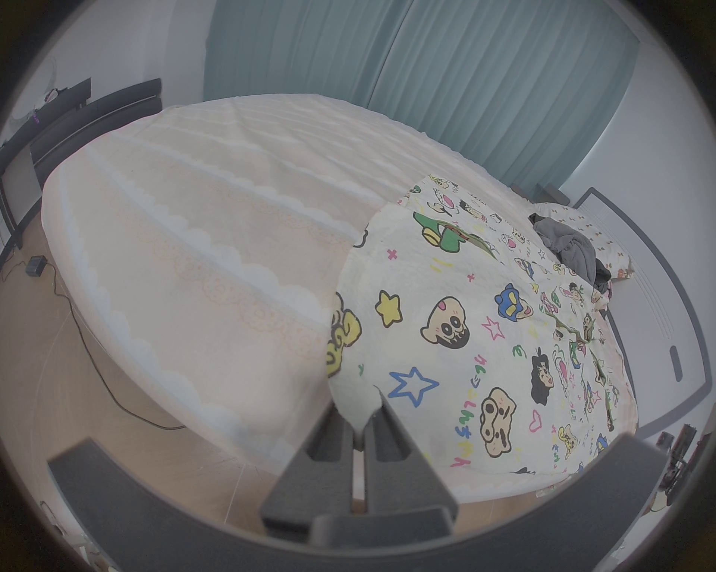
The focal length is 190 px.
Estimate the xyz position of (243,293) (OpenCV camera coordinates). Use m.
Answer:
(-0.064, 0.004, 0.100)

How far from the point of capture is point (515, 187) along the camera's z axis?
1.213m

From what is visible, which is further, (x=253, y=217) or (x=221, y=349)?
(x=253, y=217)

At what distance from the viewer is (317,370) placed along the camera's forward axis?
0.090 metres

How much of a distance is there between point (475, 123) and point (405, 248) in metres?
1.612

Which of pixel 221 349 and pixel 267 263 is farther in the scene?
pixel 267 263

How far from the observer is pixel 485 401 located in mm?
98

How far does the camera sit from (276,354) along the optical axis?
0.292 ft

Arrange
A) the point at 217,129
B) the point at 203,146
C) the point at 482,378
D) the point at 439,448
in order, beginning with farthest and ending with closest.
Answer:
1. the point at 217,129
2. the point at 203,146
3. the point at 482,378
4. the point at 439,448

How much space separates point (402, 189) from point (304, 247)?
0.634ft

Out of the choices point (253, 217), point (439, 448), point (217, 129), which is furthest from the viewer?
point (217, 129)

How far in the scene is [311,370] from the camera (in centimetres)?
9.0

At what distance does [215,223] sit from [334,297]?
4.16 inches

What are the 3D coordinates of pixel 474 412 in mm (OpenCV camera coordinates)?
(71, 76, 92)

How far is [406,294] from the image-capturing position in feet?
0.388

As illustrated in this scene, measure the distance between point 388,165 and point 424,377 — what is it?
0.330 m

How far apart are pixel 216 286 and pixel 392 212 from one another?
123mm

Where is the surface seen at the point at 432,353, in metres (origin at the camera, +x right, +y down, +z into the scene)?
(0.045, 0.040, 0.108)

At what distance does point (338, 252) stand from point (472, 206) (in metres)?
0.314

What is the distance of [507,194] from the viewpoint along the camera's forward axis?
703 millimetres

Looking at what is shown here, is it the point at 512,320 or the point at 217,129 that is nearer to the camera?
the point at 512,320

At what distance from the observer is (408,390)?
0.297ft

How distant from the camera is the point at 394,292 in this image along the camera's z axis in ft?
0.379
